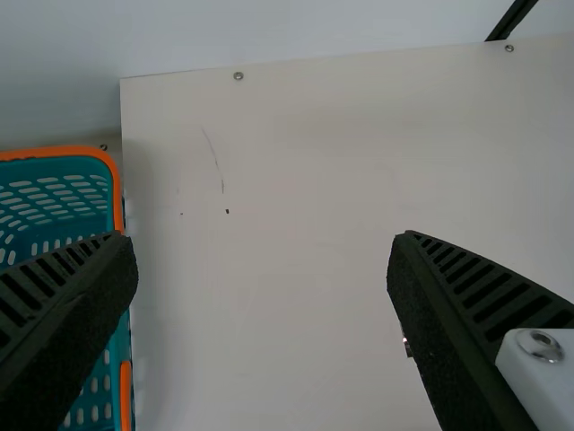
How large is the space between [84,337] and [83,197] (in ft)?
1.639

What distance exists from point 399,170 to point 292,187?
0.152 m

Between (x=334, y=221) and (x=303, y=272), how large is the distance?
0.079m

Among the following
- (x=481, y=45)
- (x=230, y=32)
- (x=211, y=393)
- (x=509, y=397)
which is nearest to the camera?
(x=509, y=397)

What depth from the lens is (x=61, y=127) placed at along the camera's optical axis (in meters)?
0.586

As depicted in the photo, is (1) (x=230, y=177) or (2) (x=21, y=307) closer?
(2) (x=21, y=307)

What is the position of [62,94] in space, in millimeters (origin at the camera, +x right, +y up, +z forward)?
(-338, 173, 520)

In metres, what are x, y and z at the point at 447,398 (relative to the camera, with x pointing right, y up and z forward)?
(0.035, -0.041, 0.075)

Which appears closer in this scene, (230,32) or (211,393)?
(211,393)

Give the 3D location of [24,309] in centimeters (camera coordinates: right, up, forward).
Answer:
(-5.8, -2.2, 7.7)

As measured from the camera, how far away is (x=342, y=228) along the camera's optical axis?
1.499 ft

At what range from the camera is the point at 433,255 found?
3.86 inches

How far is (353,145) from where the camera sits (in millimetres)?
498

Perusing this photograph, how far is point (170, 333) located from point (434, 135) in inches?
17.51

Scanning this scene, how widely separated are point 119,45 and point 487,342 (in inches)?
20.85

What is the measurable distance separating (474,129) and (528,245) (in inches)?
7.10

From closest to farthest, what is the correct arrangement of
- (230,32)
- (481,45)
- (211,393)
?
(211,393) < (230,32) < (481,45)

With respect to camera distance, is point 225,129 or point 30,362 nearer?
point 30,362

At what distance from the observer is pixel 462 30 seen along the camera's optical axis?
1.760 feet

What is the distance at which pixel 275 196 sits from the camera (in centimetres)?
46.7

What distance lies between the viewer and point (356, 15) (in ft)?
1.572

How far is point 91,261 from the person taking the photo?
95 mm

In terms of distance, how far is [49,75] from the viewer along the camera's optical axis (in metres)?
0.485
